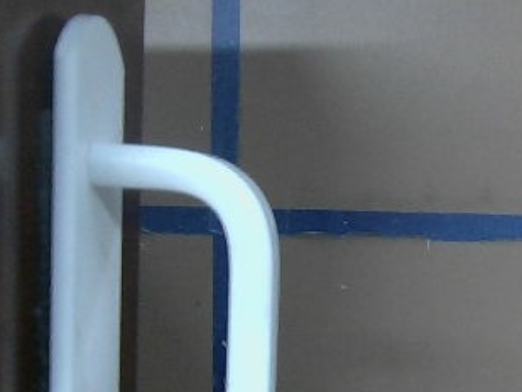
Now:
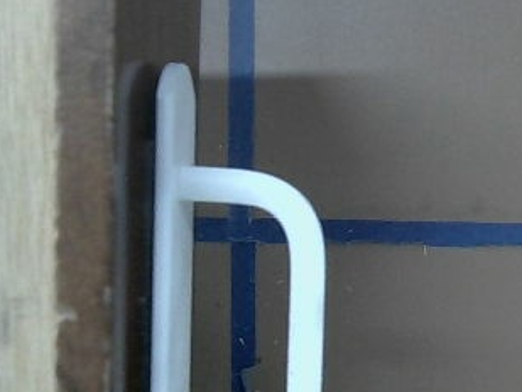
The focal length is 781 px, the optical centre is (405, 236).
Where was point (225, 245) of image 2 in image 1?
[207, 238]
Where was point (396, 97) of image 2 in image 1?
[397, 73]
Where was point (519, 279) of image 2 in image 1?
out of view
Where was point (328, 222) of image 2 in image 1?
[317, 212]
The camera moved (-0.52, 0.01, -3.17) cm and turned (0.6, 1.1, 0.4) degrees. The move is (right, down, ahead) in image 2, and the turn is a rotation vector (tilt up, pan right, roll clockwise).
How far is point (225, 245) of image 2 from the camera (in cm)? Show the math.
Same point in image 1: (207, 238)
Lens distortion: small
Without the rotation = (207, 238) rotated by (-0.6, -1.1, -0.4) degrees = (191, 248)
Shift in x = 191 - 225 = -34 px
Pixels from centre = 191 - 405 = -214 px
Depth = (focal length * move right - pixels from centre * move ahead) / shift = (781 * (-0.52) - (-214) * (-3.17)) / (-34) = (-406.12 - 678.38) / (-34) = -1084.5 / (-34) = 31.9 cm
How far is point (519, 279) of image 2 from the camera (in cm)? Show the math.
Same point in image 1: out of view, so can't triangulate
Estimated depth ~ 30.6 cm
